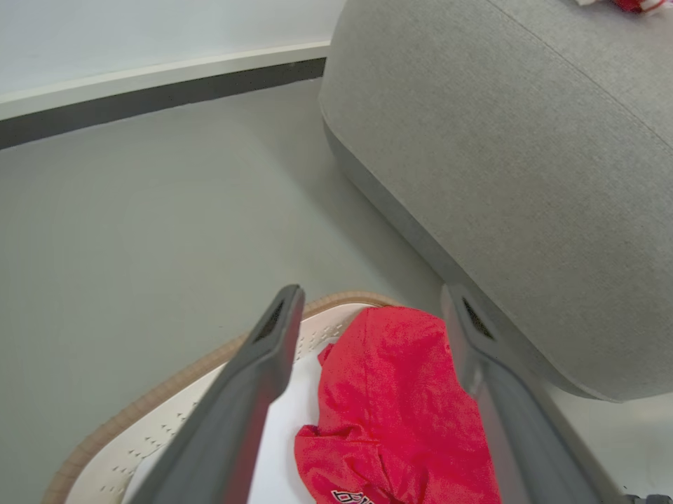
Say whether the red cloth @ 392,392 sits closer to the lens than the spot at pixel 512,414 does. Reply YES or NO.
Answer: NO
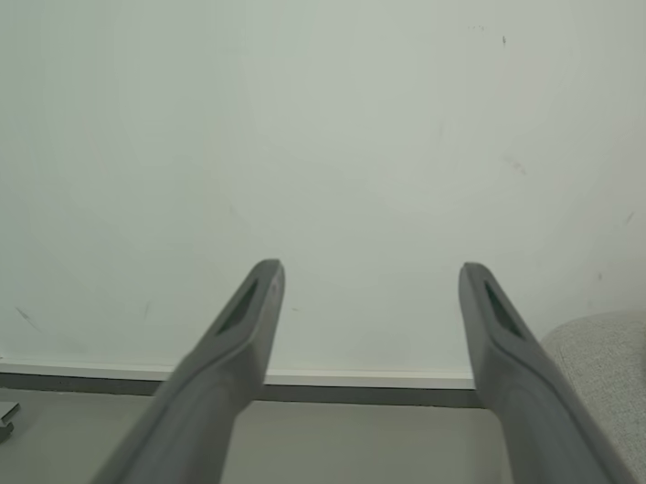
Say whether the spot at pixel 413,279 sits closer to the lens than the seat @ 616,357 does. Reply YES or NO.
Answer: NO
